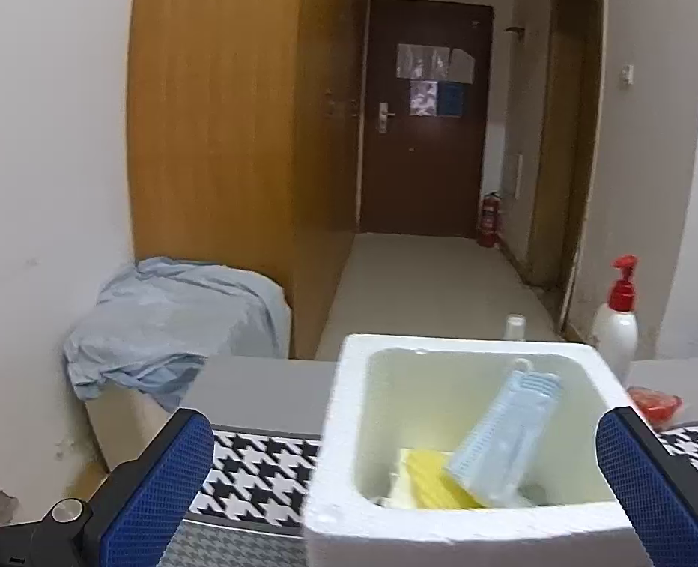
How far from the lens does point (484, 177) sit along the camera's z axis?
3.77 metres

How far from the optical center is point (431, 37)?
3.40 m

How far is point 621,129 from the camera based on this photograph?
162.1cm

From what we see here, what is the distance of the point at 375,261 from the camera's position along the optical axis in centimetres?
333.7

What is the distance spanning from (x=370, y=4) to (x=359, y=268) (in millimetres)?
2238

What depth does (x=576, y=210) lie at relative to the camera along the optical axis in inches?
91.18

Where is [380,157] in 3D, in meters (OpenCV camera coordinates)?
(0.258, -1.066, 3.811)

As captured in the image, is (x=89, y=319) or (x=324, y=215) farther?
(x=324, y=215)

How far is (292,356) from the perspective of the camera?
5.233 ft

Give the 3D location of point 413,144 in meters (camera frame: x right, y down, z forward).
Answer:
(0.531, -1.176, 3.744)

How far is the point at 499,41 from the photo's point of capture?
131.50 inches

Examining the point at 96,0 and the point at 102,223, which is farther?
the point at 102,223

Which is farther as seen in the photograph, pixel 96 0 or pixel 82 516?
pixel 96 0

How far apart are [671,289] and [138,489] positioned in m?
1.63

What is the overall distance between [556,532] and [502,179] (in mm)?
3835

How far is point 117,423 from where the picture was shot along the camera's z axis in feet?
3.77

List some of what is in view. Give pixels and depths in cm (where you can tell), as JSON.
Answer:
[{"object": "yellow foam net", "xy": [439, 486]}, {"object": "houndstooth table cloth", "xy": [252, 460], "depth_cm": 42.3}, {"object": "light blue face mask", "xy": [506, 445], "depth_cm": 25.3}]

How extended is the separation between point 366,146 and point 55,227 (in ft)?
10.00
